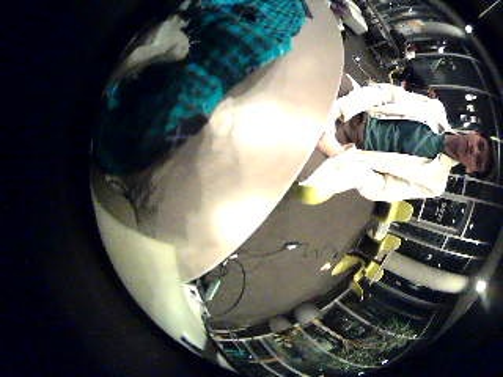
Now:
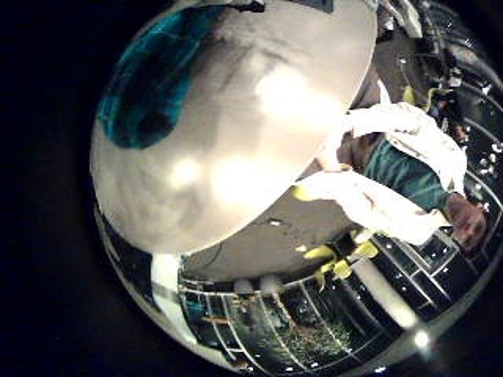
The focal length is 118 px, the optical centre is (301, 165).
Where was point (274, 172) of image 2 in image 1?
[307, 115]
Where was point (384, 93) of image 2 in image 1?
[354, 82]
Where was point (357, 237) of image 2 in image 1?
[377, 235]
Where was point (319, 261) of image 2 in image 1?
[349, 273]
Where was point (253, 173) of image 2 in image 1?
[291, 115]
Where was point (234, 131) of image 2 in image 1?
[273, 77]
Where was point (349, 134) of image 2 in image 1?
[339, 121]
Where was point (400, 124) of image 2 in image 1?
[376, 101]
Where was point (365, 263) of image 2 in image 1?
[394, 256]
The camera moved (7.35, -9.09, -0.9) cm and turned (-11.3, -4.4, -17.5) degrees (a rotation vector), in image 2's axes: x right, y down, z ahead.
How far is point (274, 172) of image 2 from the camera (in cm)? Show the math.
In image 1: (307, 115)
Lens distortion: small
Corrected for the turn = (307, 115) rotated by (11.3, 4.4, 17.5) degrees = (338, 90)
Parallax in y = 90 - 172 = -82 px
Pixels from centre = 90 - 165 = -75 px
Depth = (focal length * move down - pixels from centre * move ahead) / parallax = (118 * (-9.09) - (-75) * (-0.9)) / (-82) = (-1072.62 - 67.5) / (-82) = -1140.12 / (-82) = 13.9 cm
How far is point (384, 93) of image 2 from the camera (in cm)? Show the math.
In image 1: (354, 82)
Lens distortion: too large to triangulate
Estimated depth ≈ 39.8 cm
